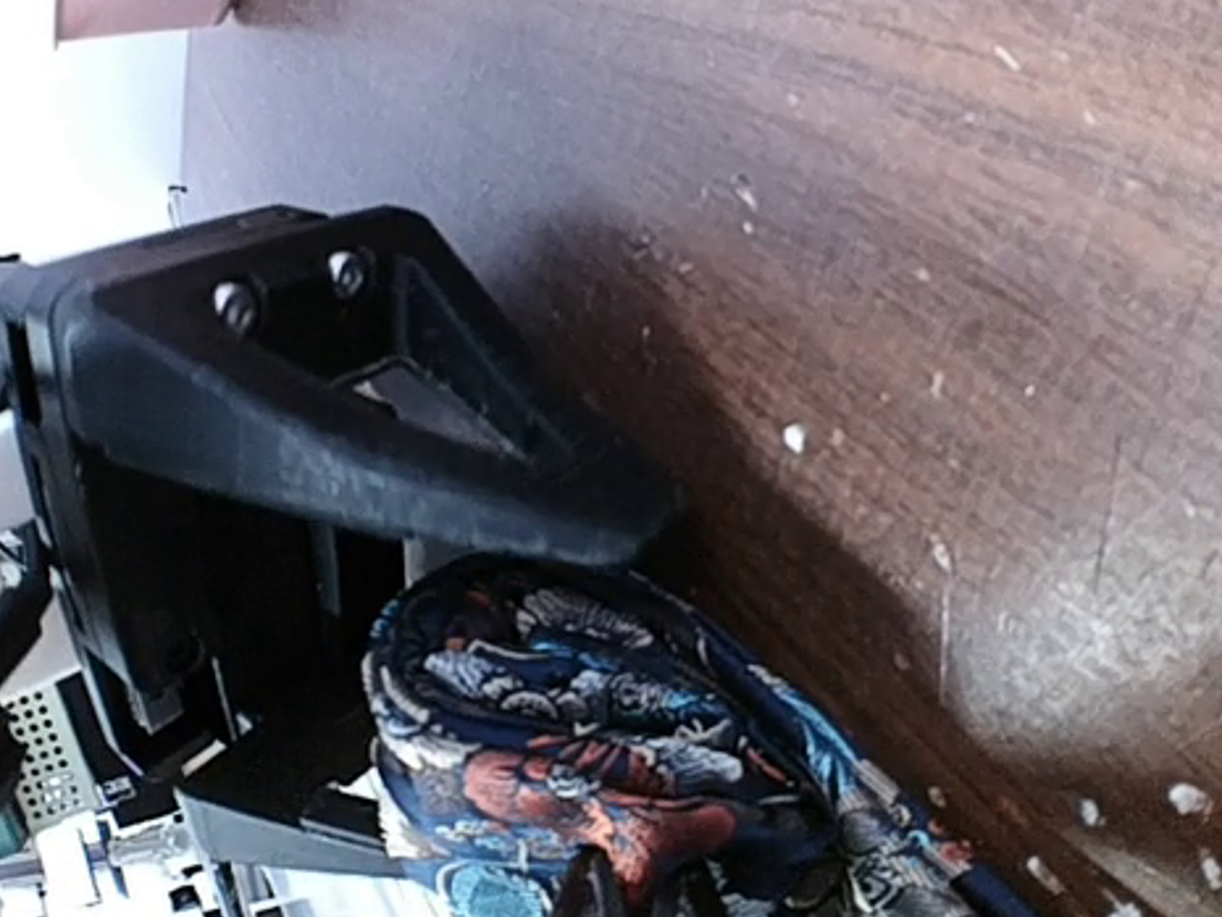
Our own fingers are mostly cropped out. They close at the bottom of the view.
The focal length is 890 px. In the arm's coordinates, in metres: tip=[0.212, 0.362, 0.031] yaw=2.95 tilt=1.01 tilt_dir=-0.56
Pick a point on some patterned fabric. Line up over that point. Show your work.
Patterned fabric: at (566, 708)
Spot straight below the gripper: (642, 889)
Offset right in the image ≈ -0.006 m
Offset up in the image ≈ 0.022 m
Image right, in the arm's axes = (cos(yaw), sin(yaw)) = (cos(2.95), sin(2.95)) = (-0.982, 0.190)
Image up, in the arm's axes = (-sin(yaw), cos(yaw)) = (-0.190, -0.982)
Move = offset right × image right + offset up × image up = -0.006 × (-0.982, 0.190) + 0.022 × (-0.190, -0.982) = (0.002, -0.023) m
Target = tip + move = (0.212, 0.362) + (0.002, -0.023) = (0.214, 0.339) m
Distance to move = √(0.002² + (-0.023)²) = 0.023 m
Lined up already (within 0.02 m)? 0.023 ≥ 0.02, so no
